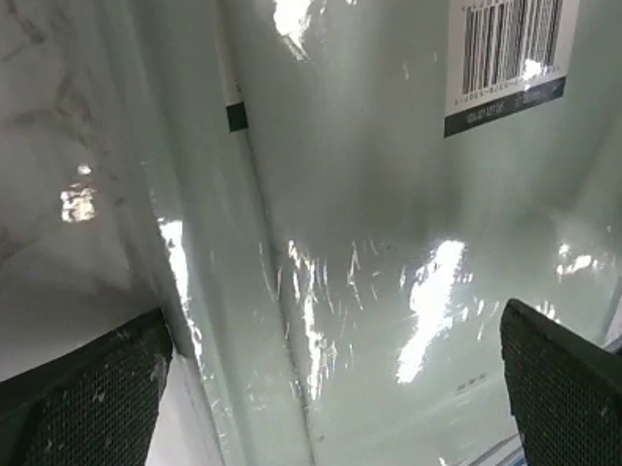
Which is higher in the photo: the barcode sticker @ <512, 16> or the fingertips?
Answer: the barcode sticker @ <512, 16>
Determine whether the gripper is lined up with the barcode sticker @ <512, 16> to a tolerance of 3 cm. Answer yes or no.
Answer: no
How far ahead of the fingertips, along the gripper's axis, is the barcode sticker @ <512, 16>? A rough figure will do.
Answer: 3 cm
